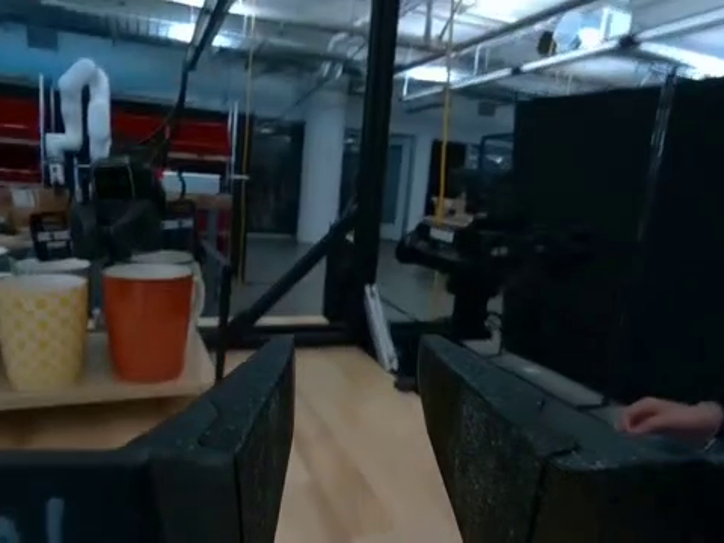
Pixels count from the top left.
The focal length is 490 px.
Is the separation between the spot at pixel (457, 92) and the camera under 12 meters? Answer: Yep.
Is the separation between the spot at pixel (429, 144) and the camera under 2 meters? Answer: Nope.
Is the separation between the spot at pixel (628, 299) and the camera under 1 meter? Answer: Nope.
Is the separation between the spot at pixel (26, 202) and the camera under 1.4 meters? Answer: Nope.
Is the separation between the spot at pixel (442, 53) and the camera under 9 meters? Answer: Yep.
Is the separation between the spot at pixel (643, 23) and the camera under 2 meters? Answer: Nope.
Length of the straight line joining the spot at pixel (442, 53) and the spot at pixel (643, 23)? Use m. Answer in a sentence. Answer: The distance is about 1.72 meters.
Report the depth value at the spot at pixel (258, 335). Use m. Tell me briefly. Answer: Roughly 0.80 meters from the viewpoint.
